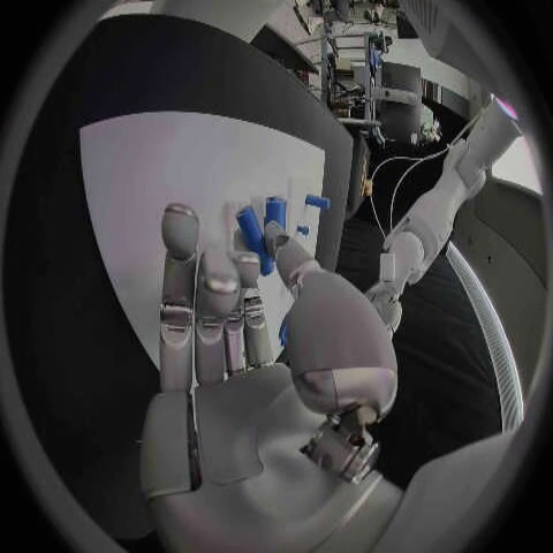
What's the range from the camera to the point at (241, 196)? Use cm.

15.9 cm.

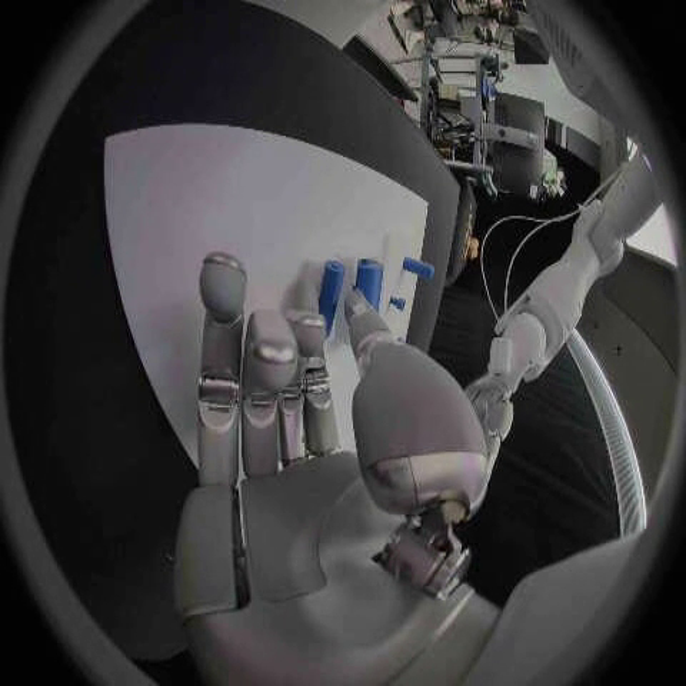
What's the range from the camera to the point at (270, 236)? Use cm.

11.0 cm.

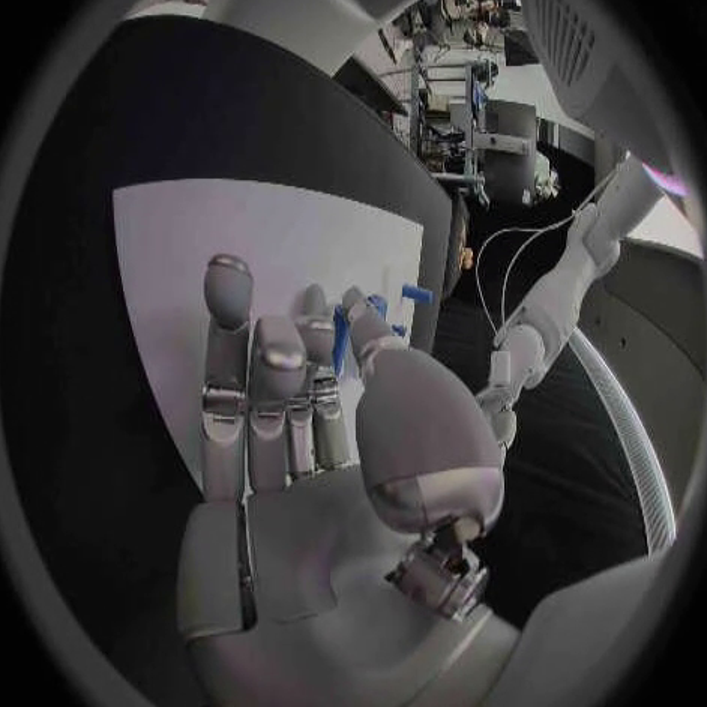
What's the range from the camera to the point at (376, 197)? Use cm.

19.4 cm.

